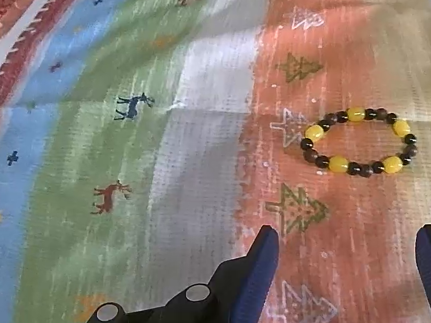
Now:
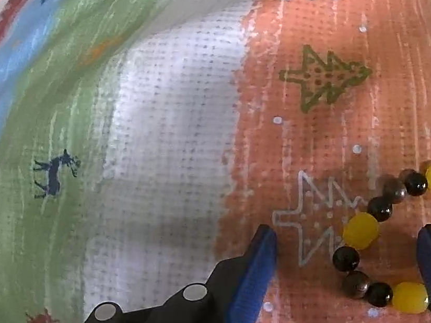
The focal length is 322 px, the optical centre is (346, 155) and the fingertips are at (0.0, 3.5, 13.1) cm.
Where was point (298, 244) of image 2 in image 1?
[283, 137]
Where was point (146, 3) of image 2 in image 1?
[188, 19]
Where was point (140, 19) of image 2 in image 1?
[187, 28]
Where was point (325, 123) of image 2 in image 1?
[298, 88]
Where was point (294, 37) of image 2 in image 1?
[283, 48]
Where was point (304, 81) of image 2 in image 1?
[287, 69]
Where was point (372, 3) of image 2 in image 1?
[326, 33]
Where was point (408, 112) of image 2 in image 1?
[340, 85]
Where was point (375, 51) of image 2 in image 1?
[325, 57]
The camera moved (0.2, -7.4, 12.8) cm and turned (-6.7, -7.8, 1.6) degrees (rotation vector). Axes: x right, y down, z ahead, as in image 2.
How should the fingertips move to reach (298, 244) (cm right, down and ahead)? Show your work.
Same point in image 1: (283, 137)
Lens distortion: small
With the camera's turn undone = (283, 137) rotated by (6.7, 7.8, -1.6) degrees = (326, 101)
Shift in y = 101 − 244 = -143 px
Pixels from centre = 101 − 155 = -54 px
Depth = (focal length × move down − pixels from centre × move ahead) / shift = (322 × (-7.4) − (-54) × 12.8) / (-143) = (-2382.8 − (-691.2)) / (-143) = -1691.6 / (-143) = 11.8 cm
Right of the camera = (x − centre x) × depth / focal length = (298 − 346) × 11.8 / 322 = -1.8 cm
Down from the camera = (y − centre y) × depth / focal length = (244 − 155) × 11.8 / 322 = 3.3 cm
Offset = (right, down, depth) − fingertips = (-1.8, 3.3, 11.8) − (0.0, 3.5, 13.1) = (-1.8, -0.2, -1.3) cm
If I closed now, would that point be between the fingertips? yes
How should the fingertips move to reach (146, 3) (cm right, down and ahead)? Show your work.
Same point in image 1: (188, 19)
Lens distortion: too large to triangulate
Estimated depth ≈ 16.4 cm
Right of the camera ≈ -13.2 cm
Down from the camera ≈ -9.9 cm
Offset = (right, down, depth) − fingertips = (-13.2, -9.9, 16.4) − (0.0, 3.5, 13.1) = (-13.2, -13.4, 3.3) cm
If I closed now, would that point be between the fingertips? no
